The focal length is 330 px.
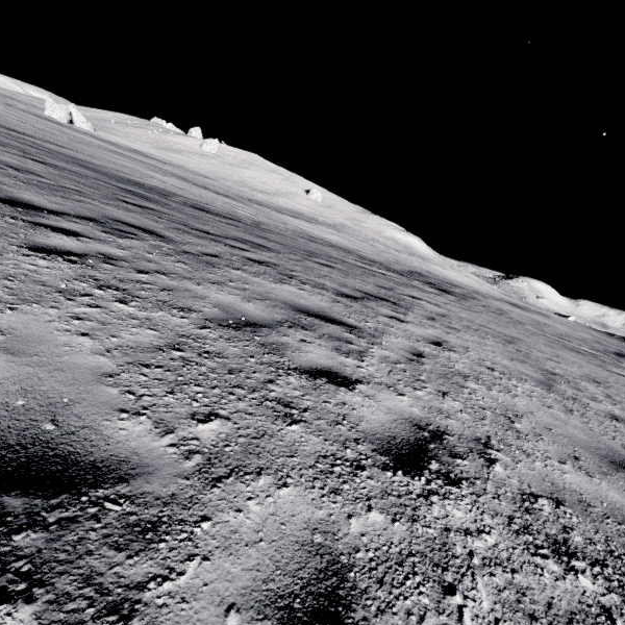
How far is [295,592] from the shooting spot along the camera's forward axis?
128 cm

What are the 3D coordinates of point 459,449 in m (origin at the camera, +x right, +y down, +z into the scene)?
(1.23, 1.14, 2.77)

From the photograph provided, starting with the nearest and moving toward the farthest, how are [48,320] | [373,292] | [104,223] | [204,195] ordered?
[48,320] → [104,223] → [373,292] → [204,195]

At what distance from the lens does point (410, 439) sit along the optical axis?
265 centimetres

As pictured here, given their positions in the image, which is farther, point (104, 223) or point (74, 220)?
point (104, 223)

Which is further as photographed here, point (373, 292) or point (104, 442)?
point (373, 292)

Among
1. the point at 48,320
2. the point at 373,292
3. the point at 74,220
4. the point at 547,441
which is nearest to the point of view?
the point at 48,320

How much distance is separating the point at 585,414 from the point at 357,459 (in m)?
5.16

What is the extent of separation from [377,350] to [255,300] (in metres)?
1.81

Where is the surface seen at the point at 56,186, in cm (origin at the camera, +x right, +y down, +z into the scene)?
(-549, -270, 718)

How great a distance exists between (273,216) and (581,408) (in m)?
27.4

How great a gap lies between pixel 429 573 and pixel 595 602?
3.32ft

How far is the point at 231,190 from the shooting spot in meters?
45.4

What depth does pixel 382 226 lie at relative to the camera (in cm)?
7551

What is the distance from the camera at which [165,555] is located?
1.24m

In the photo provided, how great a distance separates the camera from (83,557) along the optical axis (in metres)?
1.14

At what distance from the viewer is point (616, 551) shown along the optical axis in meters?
2.23

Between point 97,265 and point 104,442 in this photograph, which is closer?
point 104,442

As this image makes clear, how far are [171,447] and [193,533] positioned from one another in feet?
1.59

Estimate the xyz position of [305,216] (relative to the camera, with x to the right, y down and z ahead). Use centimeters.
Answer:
(-102, -1476, 5089)

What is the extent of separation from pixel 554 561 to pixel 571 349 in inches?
639

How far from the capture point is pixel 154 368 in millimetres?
2311

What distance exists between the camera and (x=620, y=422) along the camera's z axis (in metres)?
5.57
